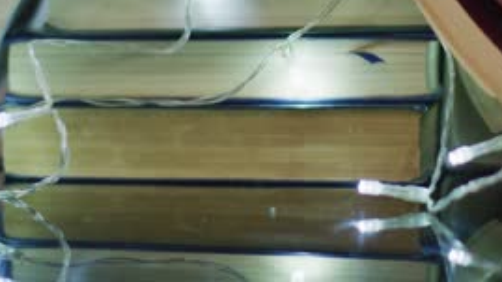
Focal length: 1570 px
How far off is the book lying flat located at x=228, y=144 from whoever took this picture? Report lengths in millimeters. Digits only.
753
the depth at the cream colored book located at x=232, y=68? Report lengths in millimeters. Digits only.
752
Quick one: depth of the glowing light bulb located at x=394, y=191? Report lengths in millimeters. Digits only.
730
